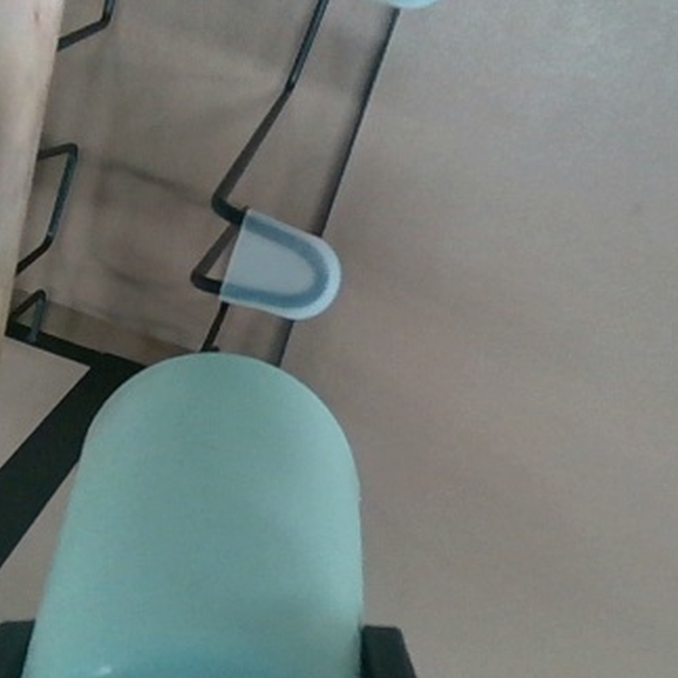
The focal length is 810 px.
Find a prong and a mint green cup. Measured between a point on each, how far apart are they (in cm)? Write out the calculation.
Prong: at (281, 266), depth ≈ 17.7 cm
Mint green cup: at (191, 576), depth ≈ 13.2 cm
Gap across the image ≈ 5.8 cm
Depth gap = 17.7 - 13.2 = 4.5 cm
Straight-line distance = √(gap across the image² + depth gap²) = √(5.8² + 4.5²) = 7.3 cm
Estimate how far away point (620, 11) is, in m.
0.277
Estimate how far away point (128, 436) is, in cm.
17.6
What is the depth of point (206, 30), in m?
0.300
